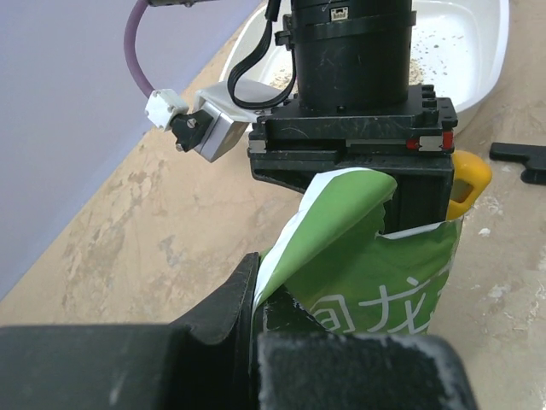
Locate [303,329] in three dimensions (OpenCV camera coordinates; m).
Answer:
(0.005, 0.027, 0.073)

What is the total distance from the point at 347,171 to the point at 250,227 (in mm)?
344

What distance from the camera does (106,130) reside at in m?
0.641

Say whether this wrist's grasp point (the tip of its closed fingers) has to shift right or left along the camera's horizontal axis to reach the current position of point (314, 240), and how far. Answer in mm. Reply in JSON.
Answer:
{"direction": "right", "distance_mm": 19}

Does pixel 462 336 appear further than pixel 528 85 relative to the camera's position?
No

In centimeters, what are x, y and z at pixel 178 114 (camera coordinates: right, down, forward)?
(-6.0, -5.6, 19.9)

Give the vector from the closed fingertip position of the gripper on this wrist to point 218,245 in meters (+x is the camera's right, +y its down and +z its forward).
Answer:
(-0.074, 0.028, 0.312)

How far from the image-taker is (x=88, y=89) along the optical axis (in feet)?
1.936

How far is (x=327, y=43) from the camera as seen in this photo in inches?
5.72

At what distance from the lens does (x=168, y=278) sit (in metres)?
0.469

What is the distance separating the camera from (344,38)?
142 millimetres

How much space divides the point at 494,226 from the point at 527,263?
0.143 feet

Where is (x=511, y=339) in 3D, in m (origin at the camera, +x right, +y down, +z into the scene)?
(0.201, 0.114, 0.284)

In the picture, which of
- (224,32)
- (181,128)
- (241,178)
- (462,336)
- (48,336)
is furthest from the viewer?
(224,32)

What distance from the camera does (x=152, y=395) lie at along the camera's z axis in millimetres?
30

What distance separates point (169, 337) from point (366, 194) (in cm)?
8.6

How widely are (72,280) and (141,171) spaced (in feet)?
0.717

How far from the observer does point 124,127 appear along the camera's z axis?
0.662m

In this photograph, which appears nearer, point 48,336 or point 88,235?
point 48,336

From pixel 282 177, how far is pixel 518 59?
0.401 metres

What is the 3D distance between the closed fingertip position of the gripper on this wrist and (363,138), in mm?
73

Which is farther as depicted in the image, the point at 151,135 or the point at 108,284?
the point at 151,135

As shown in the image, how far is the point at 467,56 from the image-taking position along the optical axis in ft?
1.401

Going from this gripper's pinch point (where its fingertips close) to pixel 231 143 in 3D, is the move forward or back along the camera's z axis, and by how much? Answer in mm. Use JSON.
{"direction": "forward", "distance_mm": 75}

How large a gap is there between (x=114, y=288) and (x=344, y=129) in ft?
1.562

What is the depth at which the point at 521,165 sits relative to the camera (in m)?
0.345

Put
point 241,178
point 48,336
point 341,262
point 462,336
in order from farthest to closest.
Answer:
point 241,178
point 462,336
point 341,262
point 48,336
